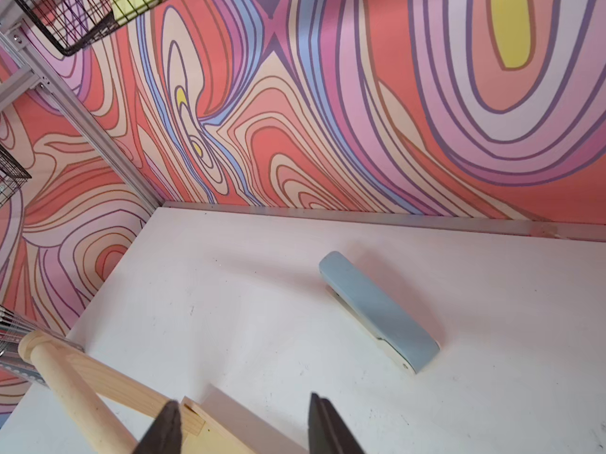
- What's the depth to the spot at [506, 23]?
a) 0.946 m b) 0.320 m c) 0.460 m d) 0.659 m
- b
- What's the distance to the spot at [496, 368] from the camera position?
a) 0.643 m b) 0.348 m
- b
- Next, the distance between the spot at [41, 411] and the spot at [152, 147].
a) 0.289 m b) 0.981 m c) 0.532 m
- c
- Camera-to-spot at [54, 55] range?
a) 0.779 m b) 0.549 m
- b
